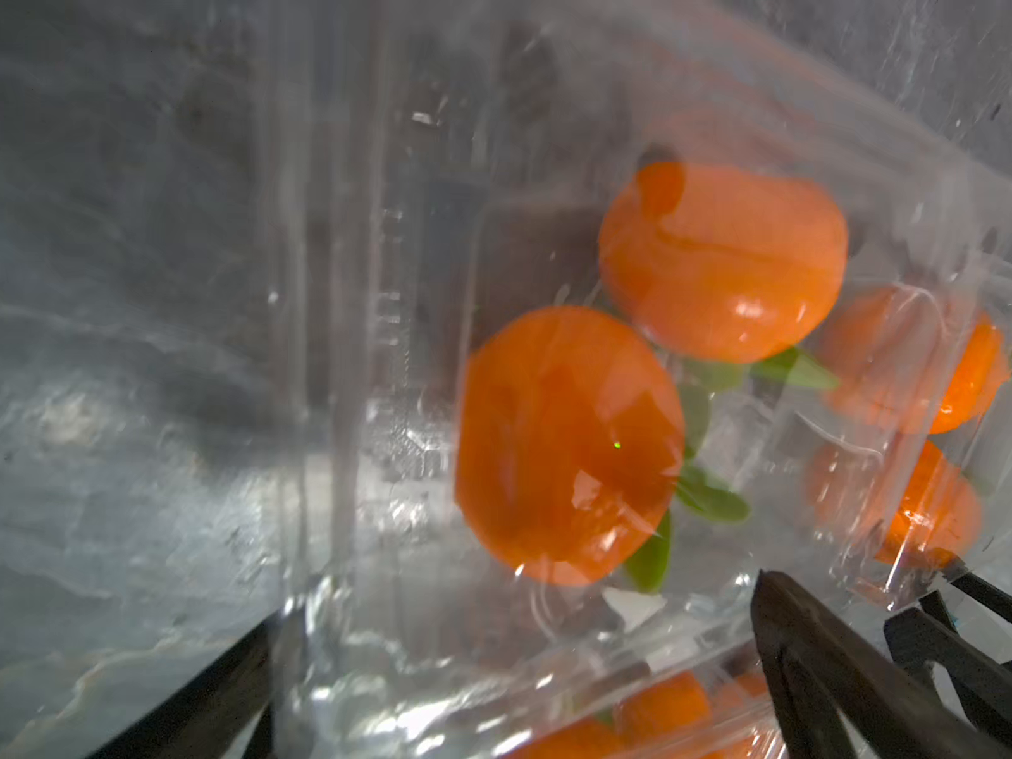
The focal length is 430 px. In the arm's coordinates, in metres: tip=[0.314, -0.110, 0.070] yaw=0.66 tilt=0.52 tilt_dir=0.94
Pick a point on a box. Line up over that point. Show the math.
Box: pixel (404, 329)
Going straight down, the gripper lands at: (466, 472)
Offset right in the image ≈ -0.015 m
Offset up in the image ≈ 0.049 m
Image right, in the arm's axes = (cos(yaw), sin(yaw)) = (cos(0.66), sin(0.66)) = (0.790, 0.613)
Image up, in the arm's axes = (-sin(yaw), cos(yaw)) = (-0.613, 0.790)
Move = offset right × image right + offset up × image up = -0.015 × (0.790, 0.613) + 0.049 × (-0.613, 0.790) = (-0.042, 0.030) m
Target = tip + move = (0.314, -0.110) + (-0.042, 0.030) = (0.272, -0.080) m
Length of the move = √((-0.042)² + 0.030²) = 0.052 m
Lined up before moving (within 0.02 m)? 0.052 ≥ 0.02, so no
